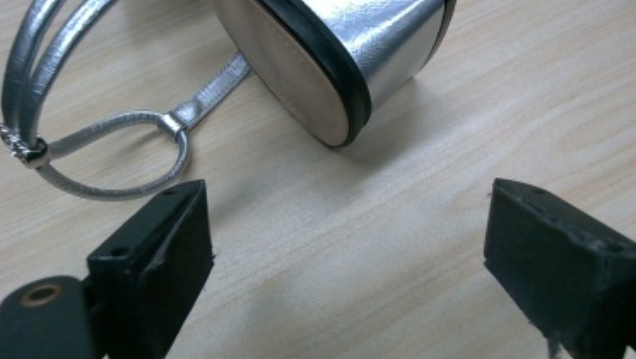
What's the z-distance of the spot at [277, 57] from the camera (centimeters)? 13 cm
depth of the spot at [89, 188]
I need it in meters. 0.13 m
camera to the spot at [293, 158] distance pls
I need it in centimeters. 15 cm
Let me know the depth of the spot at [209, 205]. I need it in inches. 6 in
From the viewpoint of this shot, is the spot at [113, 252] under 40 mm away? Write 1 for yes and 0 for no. 0
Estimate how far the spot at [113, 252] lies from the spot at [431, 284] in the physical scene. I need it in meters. 0.09 m
